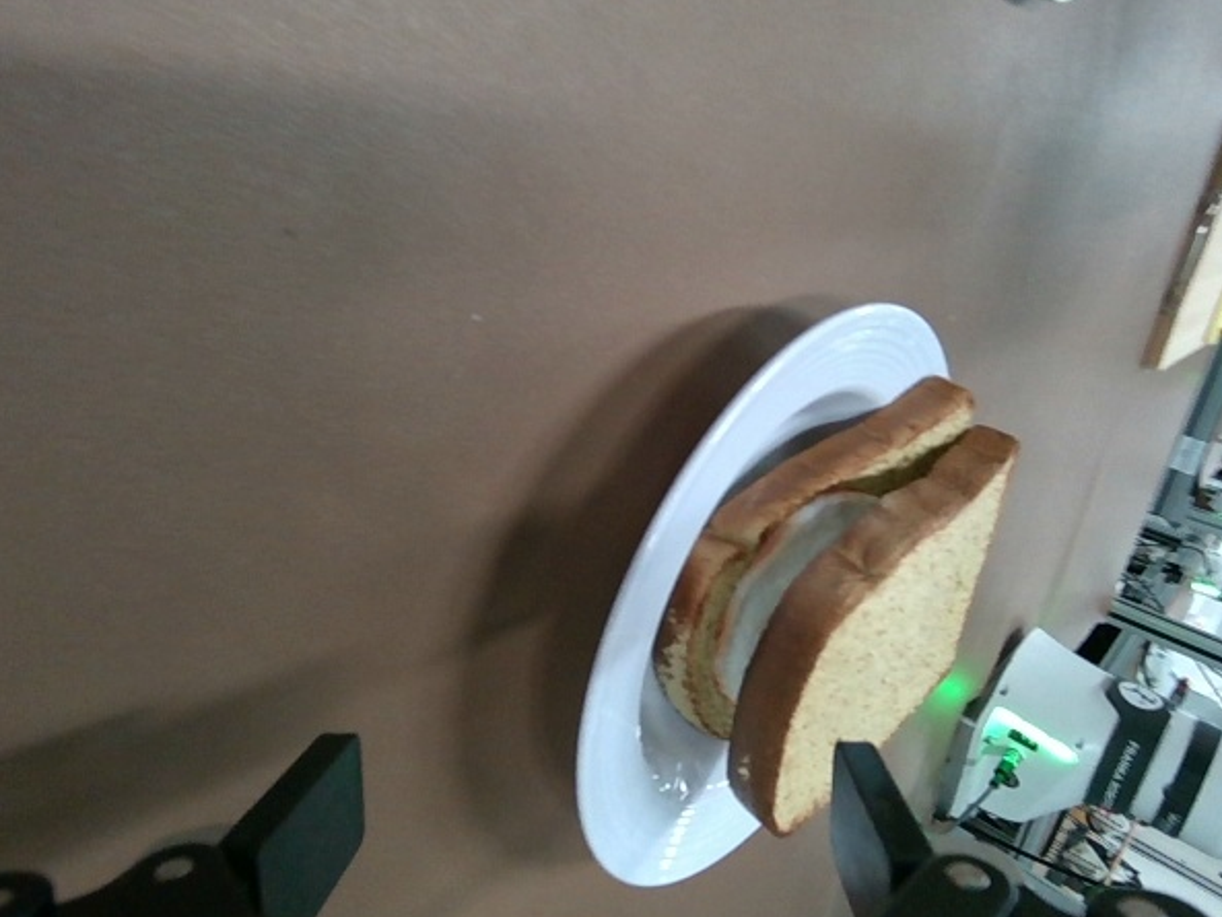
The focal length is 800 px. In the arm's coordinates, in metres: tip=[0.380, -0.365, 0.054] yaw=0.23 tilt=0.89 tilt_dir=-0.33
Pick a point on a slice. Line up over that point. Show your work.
Slice: pixel (860, 639)
Where the gripper would land: (424, 645)
Error right in the picture ≈ 0.101 m
Error up in the picture ≈ -0.024 m
Picture right, in the arm's axes = (cos(yaw), sin(yaw)) = (cos(0.23), sin(0.23)) = (0.974, 0.228)
Picture up, in the arm's axes = (-sin(yaw), cos(yaw)) = (-0.228, 0.974)
Move = error right × picture right + error up × picture up = 0.101 × (0.974, 0.228) + (-0.024) × (-0.228, 0.974) = (0.104, 0.000) m
Goal = tip + move = (0.380, -0.365) + (0.104, 0.000) = (0.484, -0.365) m
Distance to move = √(0.104² + 0.000²) = 0.104 m
Already lined up (within 0.02 m)? 0.104 ≥ 0.02, so no
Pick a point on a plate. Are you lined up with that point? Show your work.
Plate: pixel (664, 819)
Where the gripper would land: (424, 645)
Error right in the picture ≈ 0.061 m
Error up in the picture ≈ -0.103 m
Picture right, in the arm's axes = (cos(yaw), sin(yaw)) = (cos(0.23), sin(0.23)) = (0.974, 0.228)
Picture up, in the arm's axes = (-sin(yaw), cos(yaw)) = (-0.228, 0.974)
Move = error right × picture right + error up × picture up = 0.061 × (0.974, 0.228) + (-0.103) × (-0.228, 0.974) = (0.083, -0.086) m
Goal = tip + move = (0.380, -0.365) + (0.083, -0.086) = (0.463, -0.451) m
Distance to move = √(0.083² + (-0.086)²) = 0.120 m
Lined up (within 0.02 m)? 0.120 ≥ 0.02, so no
